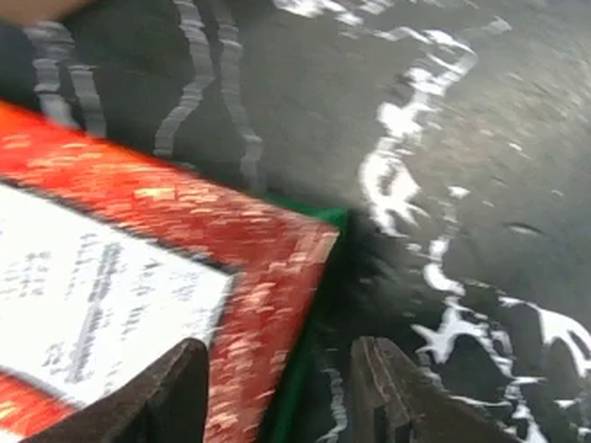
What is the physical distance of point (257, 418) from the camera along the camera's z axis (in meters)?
0.19

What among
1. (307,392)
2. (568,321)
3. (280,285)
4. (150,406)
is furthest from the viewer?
(307,392)

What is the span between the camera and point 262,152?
24.4 centimetres

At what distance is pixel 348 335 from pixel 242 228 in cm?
6.6

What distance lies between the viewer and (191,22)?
0.825 feet

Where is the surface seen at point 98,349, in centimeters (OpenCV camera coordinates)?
(-5.7, 3.7, 20.2)

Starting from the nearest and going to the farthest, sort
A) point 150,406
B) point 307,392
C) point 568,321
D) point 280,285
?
1. point 150,406
2. point 280,285
3. point 568,321
4. point 307,392

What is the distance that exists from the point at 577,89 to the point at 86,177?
0.483 feet

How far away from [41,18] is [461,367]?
0.20 meters

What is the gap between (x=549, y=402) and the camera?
21.6 cm

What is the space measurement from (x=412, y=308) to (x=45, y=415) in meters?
0.12

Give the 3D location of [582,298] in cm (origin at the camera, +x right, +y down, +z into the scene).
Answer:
(8.9, 2.4, 21.2)

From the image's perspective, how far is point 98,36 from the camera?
0.26 metres

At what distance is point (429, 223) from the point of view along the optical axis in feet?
0.74

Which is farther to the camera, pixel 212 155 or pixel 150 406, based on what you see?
pixel 212 155

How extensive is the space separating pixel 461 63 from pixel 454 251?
0.06 meters

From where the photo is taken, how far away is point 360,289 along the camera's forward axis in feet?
0.77

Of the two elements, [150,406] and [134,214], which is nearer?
[150,406]

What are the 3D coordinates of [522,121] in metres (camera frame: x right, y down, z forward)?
(0.070, -0.031, 0.217)

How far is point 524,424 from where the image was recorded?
8.60 inches

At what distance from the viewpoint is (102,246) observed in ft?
0.66

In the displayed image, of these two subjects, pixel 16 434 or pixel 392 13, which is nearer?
pixel 16 434
